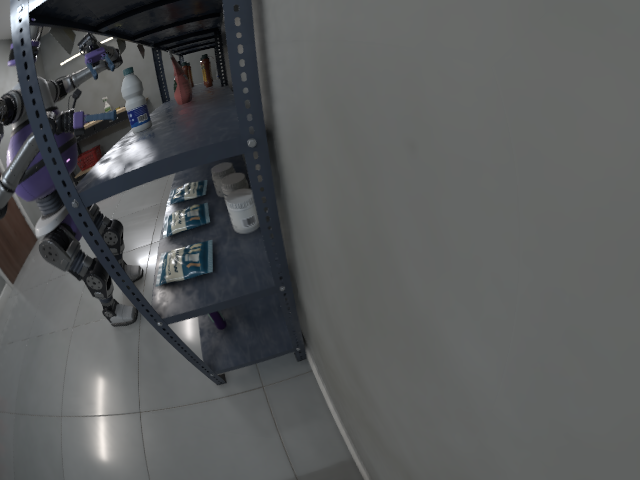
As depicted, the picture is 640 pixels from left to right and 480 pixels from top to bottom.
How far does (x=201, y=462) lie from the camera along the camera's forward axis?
622 mm

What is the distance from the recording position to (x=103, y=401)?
72.7 cm

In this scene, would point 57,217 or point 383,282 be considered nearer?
point 383,282

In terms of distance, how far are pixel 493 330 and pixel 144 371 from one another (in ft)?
4.394

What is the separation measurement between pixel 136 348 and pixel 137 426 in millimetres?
412

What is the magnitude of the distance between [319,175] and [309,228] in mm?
114

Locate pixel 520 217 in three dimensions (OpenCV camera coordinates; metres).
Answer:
(0.065, -0.007, 0.065)

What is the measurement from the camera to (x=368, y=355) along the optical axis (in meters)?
0.254

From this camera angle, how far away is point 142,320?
43.45 inches

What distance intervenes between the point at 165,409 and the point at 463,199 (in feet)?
4.021

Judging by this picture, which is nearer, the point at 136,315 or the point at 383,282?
the point at 383,282

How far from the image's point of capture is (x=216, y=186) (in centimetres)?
95.0

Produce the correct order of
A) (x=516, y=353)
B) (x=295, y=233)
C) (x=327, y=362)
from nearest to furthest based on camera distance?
(x=516, y=353) → (x=295, y=233) → (x=327, y=362)

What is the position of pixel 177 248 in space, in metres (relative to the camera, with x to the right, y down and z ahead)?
(-0.453, 0.027, 0.725)

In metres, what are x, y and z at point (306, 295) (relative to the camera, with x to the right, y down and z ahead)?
(-0.030, 0.123, 0.554)

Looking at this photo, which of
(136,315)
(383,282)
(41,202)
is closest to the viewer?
(383,282)

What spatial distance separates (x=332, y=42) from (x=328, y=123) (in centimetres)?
6.6

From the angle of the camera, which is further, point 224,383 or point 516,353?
point 224,383

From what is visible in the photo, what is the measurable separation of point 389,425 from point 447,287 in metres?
0.246

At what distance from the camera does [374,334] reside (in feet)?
0.727

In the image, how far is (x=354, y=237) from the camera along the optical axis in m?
0.206

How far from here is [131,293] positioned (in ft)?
1.535

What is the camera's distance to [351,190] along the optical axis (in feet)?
0.610
